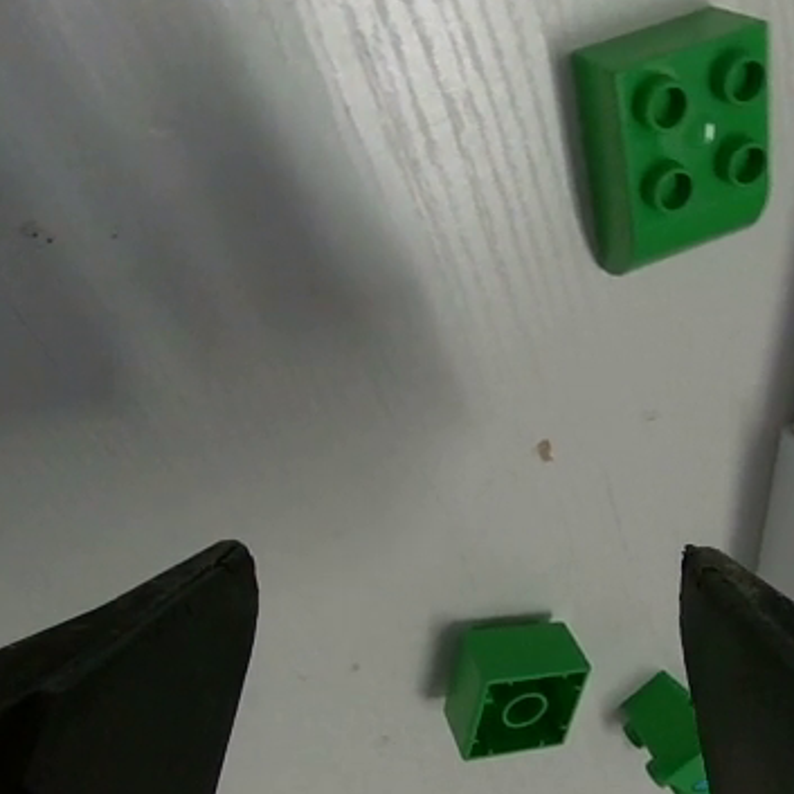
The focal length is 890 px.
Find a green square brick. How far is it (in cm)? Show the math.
Pixel: (675, 91)
Opposite edges: (667, 24), (694, 245)
Size in the image = √((694 − 667)² + (245 − 24)²) = 223 px
Actual size ≈ 4.2 cm
Distance from the camera = focal length × actual size / size in the image = 890 × 4.2 / 223 = 16.8 cm
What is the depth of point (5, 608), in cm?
19.3
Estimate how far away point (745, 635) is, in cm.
10.6
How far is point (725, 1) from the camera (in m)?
0.174
